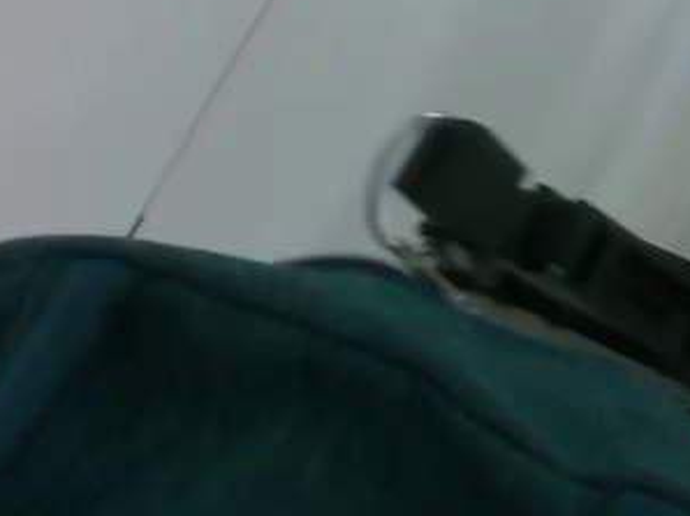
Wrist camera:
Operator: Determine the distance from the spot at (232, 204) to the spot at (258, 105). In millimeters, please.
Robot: 62 mm
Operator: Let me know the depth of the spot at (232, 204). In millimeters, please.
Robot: 779 mm
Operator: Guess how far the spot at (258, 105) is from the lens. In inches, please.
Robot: 29.4 in
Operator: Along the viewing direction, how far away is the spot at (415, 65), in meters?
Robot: 0.866 m
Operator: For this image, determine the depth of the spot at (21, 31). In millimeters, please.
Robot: 582 mm
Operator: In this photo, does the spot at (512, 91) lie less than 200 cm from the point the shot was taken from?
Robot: yes
